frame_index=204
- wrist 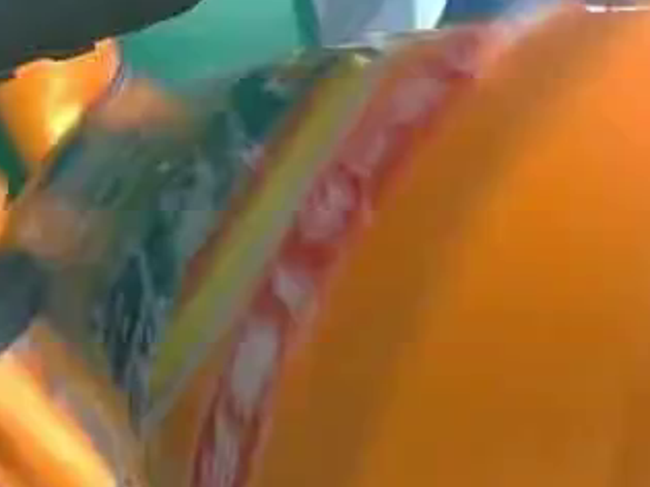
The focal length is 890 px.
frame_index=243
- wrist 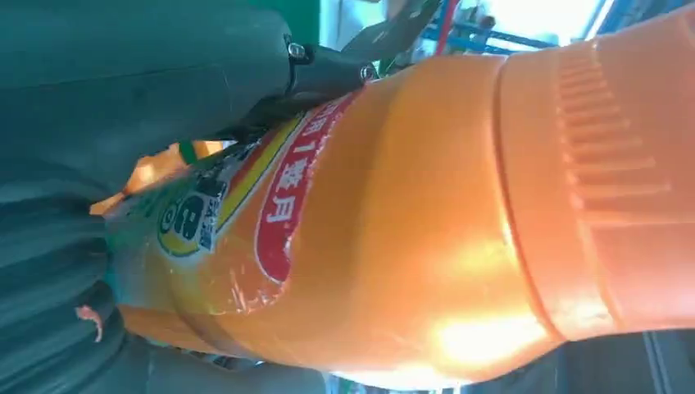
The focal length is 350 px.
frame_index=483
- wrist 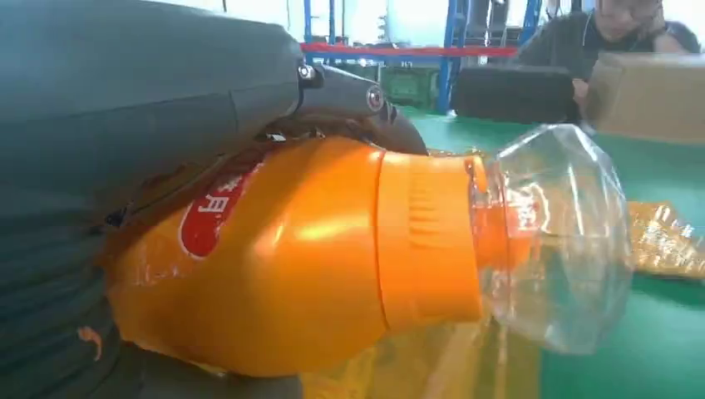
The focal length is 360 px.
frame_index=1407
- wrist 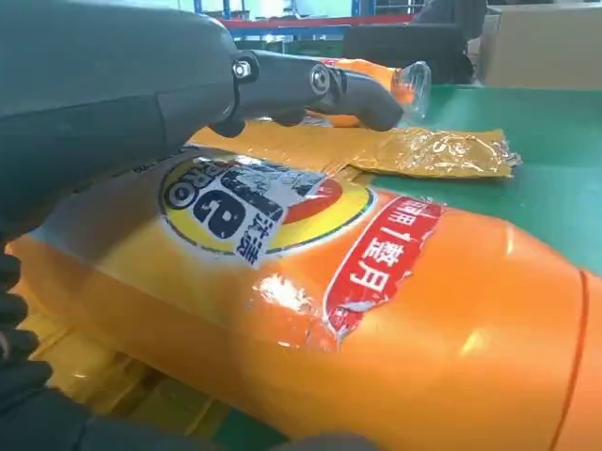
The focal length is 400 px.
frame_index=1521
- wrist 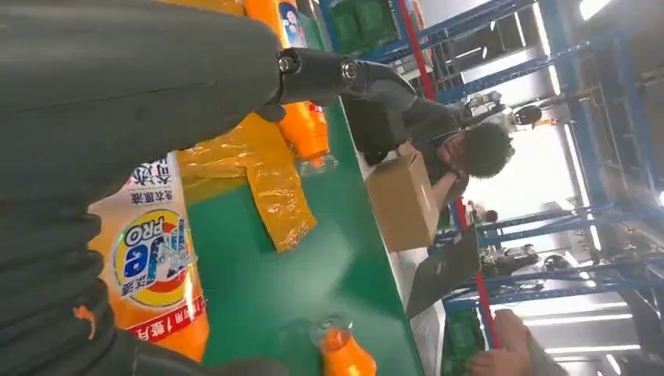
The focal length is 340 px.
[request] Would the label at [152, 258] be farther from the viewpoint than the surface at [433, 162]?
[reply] No
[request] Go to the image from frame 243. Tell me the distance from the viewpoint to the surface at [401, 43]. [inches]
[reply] 30.3
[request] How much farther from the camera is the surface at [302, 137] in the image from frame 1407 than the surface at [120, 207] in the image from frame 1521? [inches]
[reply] 7.7
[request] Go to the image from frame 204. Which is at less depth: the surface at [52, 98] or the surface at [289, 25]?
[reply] surface at [52, 98]
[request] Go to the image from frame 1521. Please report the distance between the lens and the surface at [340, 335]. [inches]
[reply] 17.7
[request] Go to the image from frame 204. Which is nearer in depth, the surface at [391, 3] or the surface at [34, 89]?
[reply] surface at [34, 89]
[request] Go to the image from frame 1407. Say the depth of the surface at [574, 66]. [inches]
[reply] 24.3
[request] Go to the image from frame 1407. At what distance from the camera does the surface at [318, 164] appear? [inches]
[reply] 12.6
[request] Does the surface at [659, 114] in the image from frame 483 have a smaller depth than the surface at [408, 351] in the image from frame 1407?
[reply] No
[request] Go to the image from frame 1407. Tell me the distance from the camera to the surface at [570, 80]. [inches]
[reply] 24.5
